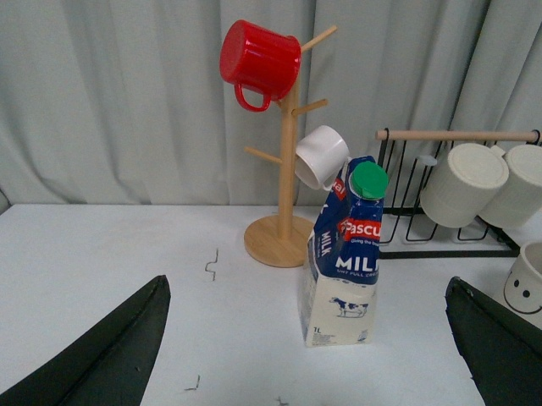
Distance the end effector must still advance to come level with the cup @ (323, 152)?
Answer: about 36.1 cm
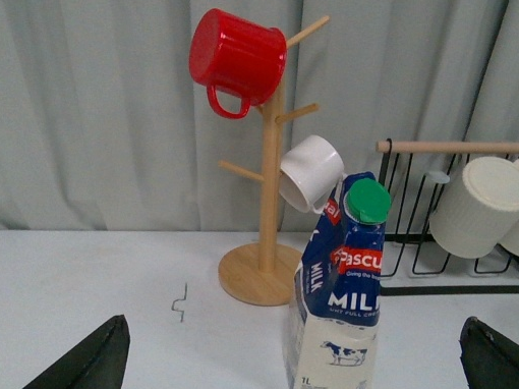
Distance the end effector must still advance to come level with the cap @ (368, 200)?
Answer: about 17.9 cm
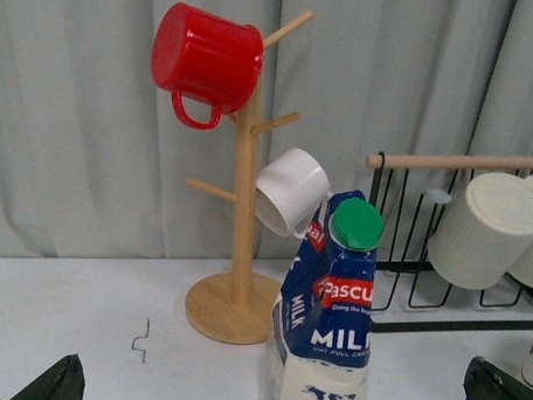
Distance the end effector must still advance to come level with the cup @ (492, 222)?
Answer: about 29.7 cm
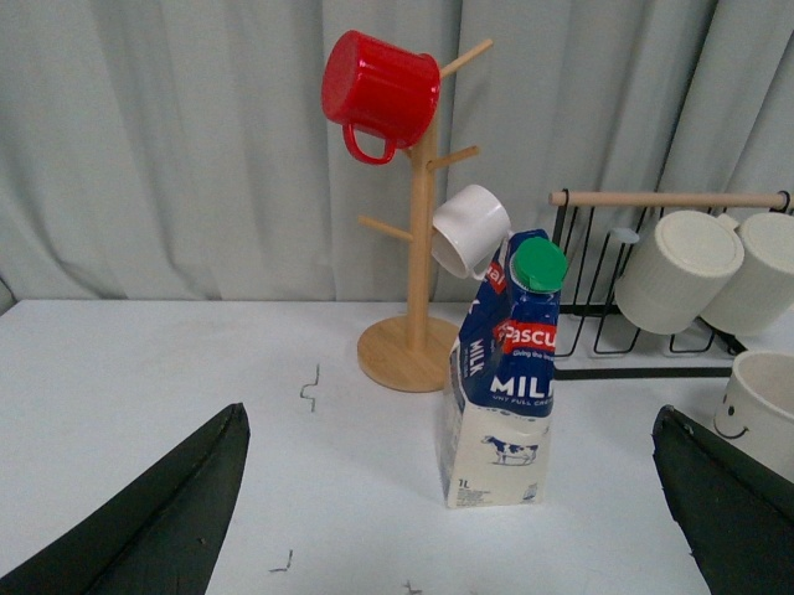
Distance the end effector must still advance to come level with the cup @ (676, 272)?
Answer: about 29.7 cm
